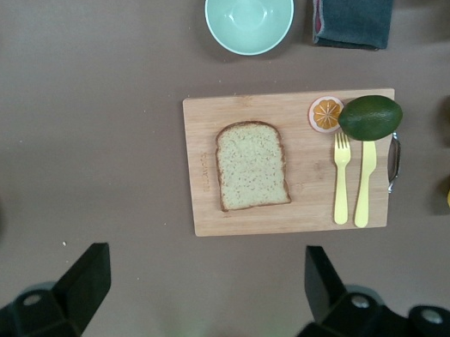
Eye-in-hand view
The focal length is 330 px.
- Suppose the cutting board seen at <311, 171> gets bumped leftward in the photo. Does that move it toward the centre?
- yes
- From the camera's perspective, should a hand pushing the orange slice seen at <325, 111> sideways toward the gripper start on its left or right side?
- right
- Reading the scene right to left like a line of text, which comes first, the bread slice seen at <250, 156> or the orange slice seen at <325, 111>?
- the orange slice
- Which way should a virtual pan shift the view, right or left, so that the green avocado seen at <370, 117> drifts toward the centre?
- right
